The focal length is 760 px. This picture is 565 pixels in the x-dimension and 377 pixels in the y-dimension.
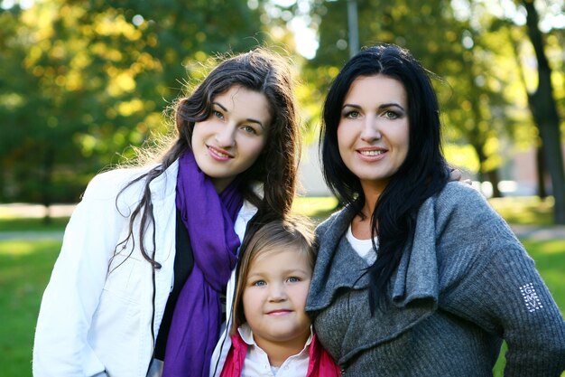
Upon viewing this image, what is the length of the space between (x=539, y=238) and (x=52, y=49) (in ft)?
56.7

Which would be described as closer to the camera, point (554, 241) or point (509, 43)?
point (554, 241)

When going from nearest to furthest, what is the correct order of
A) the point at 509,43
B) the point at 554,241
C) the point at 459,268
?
the point at 459,268 → the point at 554,241 → the point at 509,43

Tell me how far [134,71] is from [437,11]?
360 inches

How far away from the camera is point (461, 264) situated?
9.50 feet

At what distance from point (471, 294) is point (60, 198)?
3223 centimetres

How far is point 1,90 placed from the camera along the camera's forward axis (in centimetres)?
2192

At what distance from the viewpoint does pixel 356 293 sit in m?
3.08

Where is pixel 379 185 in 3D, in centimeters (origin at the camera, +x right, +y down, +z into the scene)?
(43, -1, 332)

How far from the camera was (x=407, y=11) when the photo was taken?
2236 cm

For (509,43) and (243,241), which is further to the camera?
(509,43)

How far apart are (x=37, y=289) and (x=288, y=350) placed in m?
8.21

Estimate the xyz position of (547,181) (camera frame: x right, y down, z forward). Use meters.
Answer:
(15.98, -0.44, 45.59)

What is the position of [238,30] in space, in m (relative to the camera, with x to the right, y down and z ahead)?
(-1.20, -4.34, 20.77)

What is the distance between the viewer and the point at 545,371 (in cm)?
288

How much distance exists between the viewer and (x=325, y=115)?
132 inches

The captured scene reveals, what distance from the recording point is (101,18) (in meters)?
22.5

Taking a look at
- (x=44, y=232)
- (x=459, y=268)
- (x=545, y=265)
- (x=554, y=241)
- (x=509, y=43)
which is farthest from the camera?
(x=509, y=43)

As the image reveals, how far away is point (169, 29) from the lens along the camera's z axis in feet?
65.1

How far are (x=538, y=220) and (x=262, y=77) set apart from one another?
879 inches

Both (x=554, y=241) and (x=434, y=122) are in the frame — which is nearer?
(x=434, y=122)

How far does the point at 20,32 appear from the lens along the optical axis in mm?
26562

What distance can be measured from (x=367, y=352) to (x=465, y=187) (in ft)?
2.51
